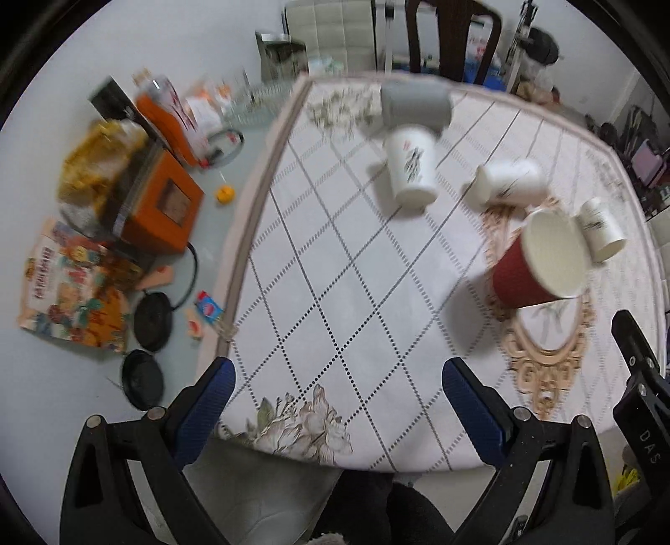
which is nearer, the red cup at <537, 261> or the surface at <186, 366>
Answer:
red cup at <537, 261>
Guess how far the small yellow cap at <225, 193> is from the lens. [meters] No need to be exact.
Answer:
0.36
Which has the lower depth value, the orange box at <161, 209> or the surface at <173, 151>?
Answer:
orange box at <161, 209>
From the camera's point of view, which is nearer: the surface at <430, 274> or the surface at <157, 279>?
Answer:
surface at <430, 274>
